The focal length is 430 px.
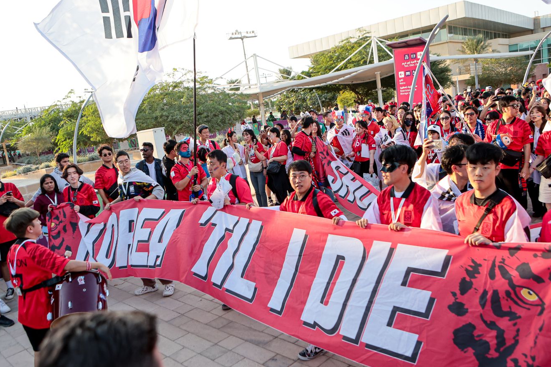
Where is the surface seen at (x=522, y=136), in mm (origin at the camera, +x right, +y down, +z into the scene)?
(3415, -647, 5881)

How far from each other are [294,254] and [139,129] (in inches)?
1080

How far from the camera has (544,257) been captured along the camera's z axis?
245 centimetres

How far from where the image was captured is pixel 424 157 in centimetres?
424

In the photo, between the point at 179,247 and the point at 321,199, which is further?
the point at 179,247

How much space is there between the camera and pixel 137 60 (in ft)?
16.9

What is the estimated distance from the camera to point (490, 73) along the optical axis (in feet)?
163

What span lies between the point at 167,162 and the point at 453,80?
57739 mm

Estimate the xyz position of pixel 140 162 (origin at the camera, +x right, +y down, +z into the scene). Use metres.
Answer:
(-2.22, -0.35, 7.01)

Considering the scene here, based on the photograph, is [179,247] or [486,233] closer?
[486,233]

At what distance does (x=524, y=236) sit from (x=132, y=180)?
4.67 m

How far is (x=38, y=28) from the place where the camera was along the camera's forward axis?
16.1ft

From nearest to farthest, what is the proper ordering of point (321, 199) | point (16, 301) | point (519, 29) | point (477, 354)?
point (477, 354), point (321, 199), point (16, 301), point (519, 29)

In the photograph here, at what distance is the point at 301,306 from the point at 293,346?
21.9 inches

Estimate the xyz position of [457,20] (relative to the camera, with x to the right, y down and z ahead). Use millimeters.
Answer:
(25115, -22581, 58847)

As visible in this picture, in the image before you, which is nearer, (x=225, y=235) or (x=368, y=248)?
(x=368, y=248)

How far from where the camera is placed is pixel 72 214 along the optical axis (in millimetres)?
5671

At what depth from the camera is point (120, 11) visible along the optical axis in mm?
5084

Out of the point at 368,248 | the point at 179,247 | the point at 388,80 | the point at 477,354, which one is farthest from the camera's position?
the point at 388,80

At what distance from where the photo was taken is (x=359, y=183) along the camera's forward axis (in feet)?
22.8

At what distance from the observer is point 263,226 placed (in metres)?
4.14

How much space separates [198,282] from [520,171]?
4.75m

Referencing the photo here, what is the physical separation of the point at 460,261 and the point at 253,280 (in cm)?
189
